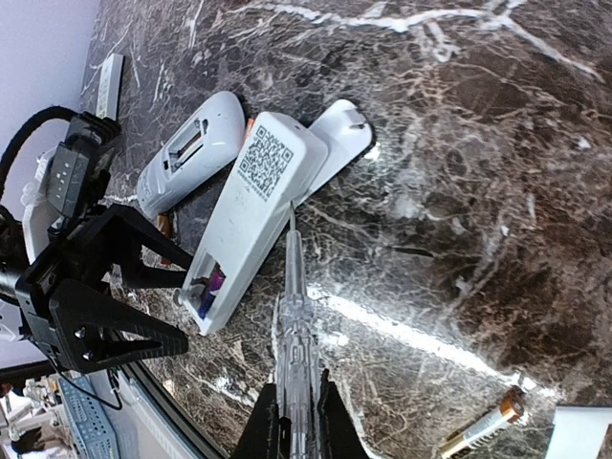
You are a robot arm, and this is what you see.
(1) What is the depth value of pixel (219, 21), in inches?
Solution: 8.2in
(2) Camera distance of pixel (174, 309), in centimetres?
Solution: 27.3cm
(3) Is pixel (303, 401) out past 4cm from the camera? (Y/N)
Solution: Y
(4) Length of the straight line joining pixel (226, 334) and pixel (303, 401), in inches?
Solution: 6.1in
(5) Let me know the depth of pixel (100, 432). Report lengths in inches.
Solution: 21.1in
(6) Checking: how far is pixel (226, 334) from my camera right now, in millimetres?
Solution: 223mm
